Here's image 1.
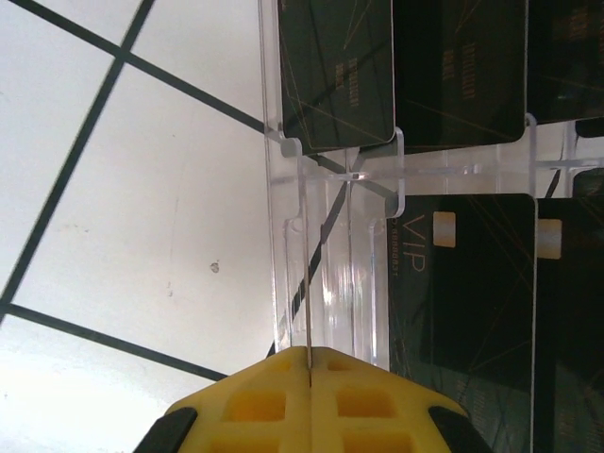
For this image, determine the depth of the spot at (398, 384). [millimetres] about 70 millimeters
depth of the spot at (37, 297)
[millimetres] about 134 millimeters
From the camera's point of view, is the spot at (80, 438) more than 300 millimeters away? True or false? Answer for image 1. false
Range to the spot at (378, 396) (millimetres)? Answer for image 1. about 70 millimeters
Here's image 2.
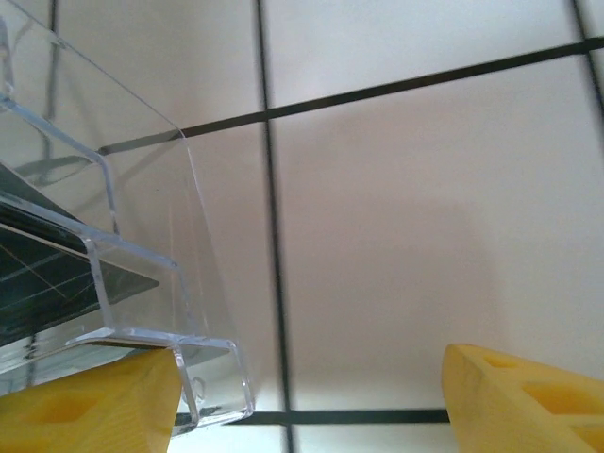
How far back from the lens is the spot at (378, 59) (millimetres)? about 125 millimeters
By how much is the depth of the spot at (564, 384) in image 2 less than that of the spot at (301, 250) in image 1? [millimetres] 87 millimeters
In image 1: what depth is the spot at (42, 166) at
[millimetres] about 130 millimeters
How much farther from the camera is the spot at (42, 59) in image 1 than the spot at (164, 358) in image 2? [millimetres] 42 millimeters
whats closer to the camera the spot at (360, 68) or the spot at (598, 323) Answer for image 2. the spot at (598, 323)
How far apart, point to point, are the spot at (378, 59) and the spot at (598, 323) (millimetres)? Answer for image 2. about 101 millimeters
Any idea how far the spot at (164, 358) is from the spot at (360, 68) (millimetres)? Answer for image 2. about 107 millimeters
